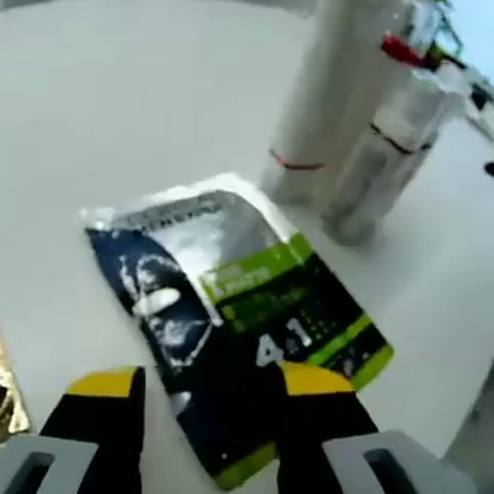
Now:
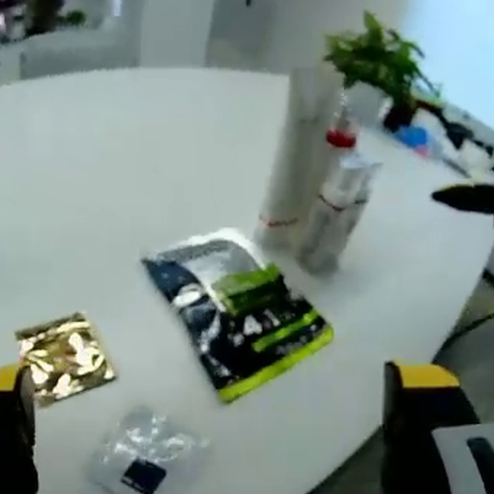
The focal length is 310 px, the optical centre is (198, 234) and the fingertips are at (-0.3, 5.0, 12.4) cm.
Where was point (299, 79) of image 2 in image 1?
out of view
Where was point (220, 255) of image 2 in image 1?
[215, 219]
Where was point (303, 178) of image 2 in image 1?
[343, 100]
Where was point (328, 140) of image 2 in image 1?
[383, 49]
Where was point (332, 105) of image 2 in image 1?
out of view
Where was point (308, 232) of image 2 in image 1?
[344, 182]
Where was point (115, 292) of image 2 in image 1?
[44, 280]
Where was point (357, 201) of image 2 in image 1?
[424, 146]
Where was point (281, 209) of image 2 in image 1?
[308, 143]
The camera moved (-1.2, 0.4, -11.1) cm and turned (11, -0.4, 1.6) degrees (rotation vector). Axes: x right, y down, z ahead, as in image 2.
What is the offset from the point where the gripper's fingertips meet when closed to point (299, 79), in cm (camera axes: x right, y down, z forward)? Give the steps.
Same point in image 1: out of view, so can't triangulate
Depth by eye ≈ 20.8 cm
Right of the camera ≈ 7.8 cm
Down from the camera ≈ -11.9 cm
From the fingertips = (right, down, depth) − fingertips = (7.8, -11.9, 20.8) − (-0.3, 5.0, 12.4) = (8.1, -16.9, 8.4) cm
Between the fingers? no
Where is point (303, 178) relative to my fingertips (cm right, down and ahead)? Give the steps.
Same point in image 1: (343, 100)
Lens distortion: too large to triangulate
Depth by eye ≈ 27.2 cm
Right of the camera ≈ 9.8 cm
Down from the camera ≈ -5.2 cm
From the fingertips = (right, down, depth) − fingertips = (9.8, -5.2, 27.2) − (-0.3, 5.0, 12.4) = (10.1, -10.2, 14.8) cm
Between the fingers? no
